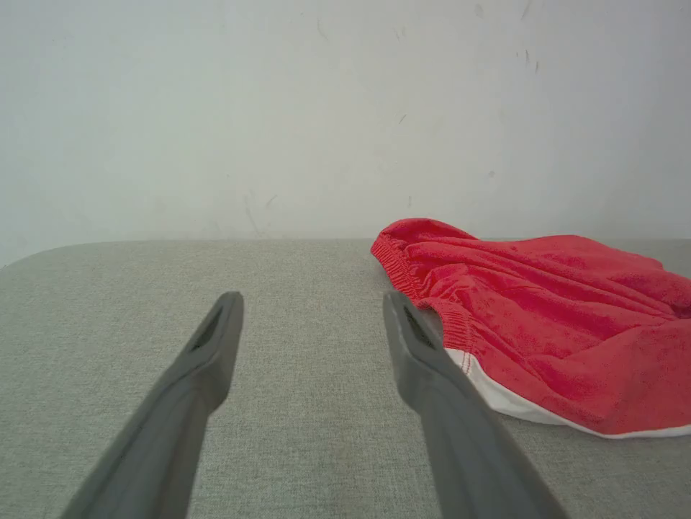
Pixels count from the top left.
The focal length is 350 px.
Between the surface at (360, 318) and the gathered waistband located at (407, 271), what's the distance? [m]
0.07 m
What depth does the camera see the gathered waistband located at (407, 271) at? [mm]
321 mm
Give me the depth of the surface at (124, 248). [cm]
41 cm
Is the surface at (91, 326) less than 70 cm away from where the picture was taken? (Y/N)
Y
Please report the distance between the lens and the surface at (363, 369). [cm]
24 cm
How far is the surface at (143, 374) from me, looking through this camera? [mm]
234 mm
